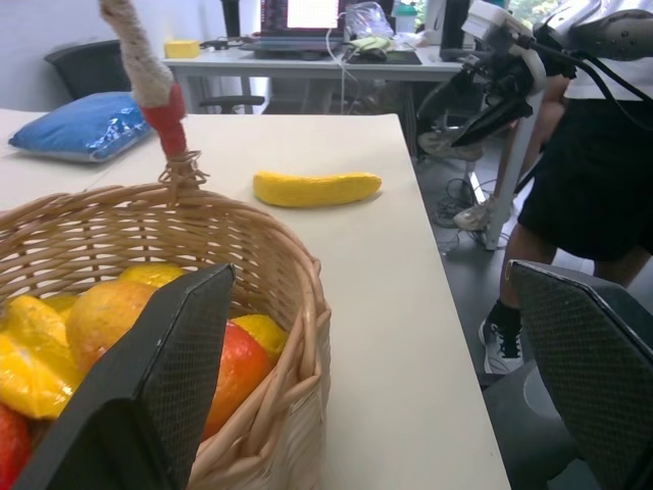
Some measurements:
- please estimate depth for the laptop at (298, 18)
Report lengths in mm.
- 1351 mm
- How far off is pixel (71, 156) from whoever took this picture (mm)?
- 532 mm
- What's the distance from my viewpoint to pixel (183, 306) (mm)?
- 72 mm
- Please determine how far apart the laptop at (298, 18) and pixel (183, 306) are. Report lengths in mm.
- 1503 mm
